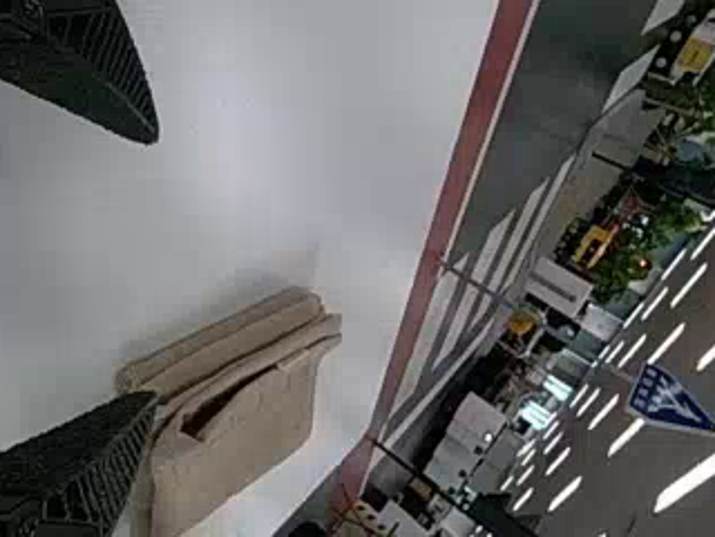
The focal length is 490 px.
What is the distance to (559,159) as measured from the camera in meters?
5.032

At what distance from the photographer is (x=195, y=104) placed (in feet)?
0.766

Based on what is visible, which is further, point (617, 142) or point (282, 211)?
point (617, 142)

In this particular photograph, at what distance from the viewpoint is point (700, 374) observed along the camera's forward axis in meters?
5.103

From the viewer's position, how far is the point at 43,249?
0.688ft

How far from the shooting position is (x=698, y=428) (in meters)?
2.717

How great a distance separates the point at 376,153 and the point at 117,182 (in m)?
0.224

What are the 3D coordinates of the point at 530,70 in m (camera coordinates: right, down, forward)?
(1.111, -1.271, 3.101)

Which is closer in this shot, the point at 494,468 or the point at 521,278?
the point at 521,278

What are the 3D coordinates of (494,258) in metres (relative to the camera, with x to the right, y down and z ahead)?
(1.394, -0.103, 4.938)

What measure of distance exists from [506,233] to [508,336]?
11.224 ft

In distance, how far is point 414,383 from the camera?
4950mm

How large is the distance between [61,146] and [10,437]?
0.530 ft

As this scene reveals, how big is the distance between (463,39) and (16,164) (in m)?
0.358

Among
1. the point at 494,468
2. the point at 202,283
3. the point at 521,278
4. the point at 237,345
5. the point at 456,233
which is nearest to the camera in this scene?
the point at 202,283

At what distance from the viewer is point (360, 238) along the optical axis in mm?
462

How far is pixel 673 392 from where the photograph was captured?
295.4 centimetres

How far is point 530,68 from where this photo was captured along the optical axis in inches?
120.96

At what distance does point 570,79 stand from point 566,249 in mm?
4399

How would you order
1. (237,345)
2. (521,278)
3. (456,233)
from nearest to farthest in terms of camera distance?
(237,345) → (456,233) → (521,278)

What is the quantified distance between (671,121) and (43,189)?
932.6 centimetres

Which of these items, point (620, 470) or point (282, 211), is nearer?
point (282, 211)

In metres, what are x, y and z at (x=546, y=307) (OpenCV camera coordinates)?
(2.813, 0.583, 7.243)
